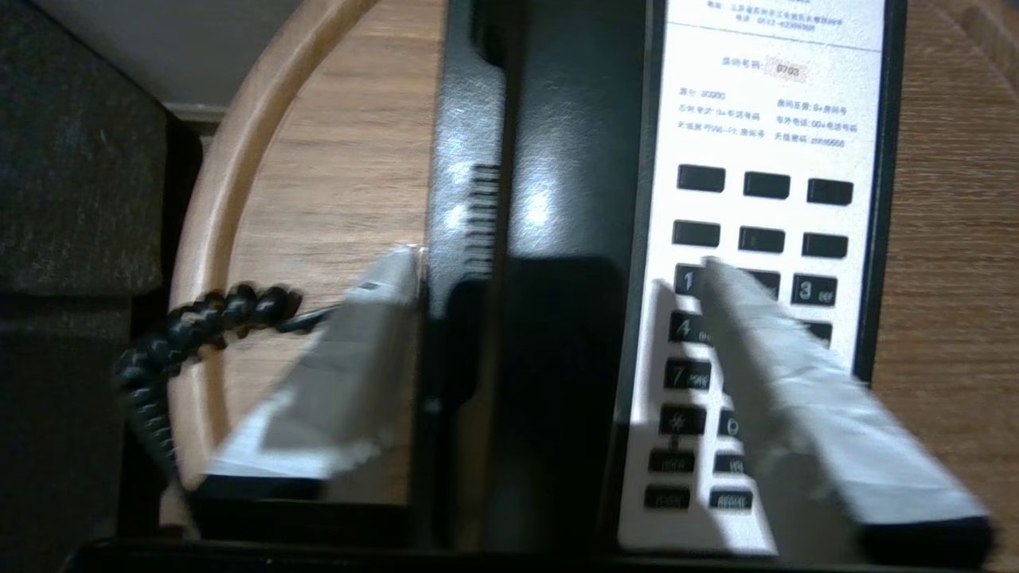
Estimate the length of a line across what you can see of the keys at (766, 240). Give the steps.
Physical span ~ 1.6 cm
Endpoints: (739, 238), (783, 242)
Span in the image = sqrt((783 - 739)**2 + (242 - 238)**2) = 44 px
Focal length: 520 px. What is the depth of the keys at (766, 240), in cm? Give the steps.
Distance from the camera = focal length * physical span / span in the image = 520 * 1.6 / 44 = 18.9 cm
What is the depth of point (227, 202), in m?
0.196
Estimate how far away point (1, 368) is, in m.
0.454
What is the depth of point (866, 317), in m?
0.182
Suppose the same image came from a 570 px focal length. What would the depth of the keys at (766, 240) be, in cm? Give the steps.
Distance from the camera = focal length * physical span / span in the image = 570 * 1.6 / 44 = 20.7 cm
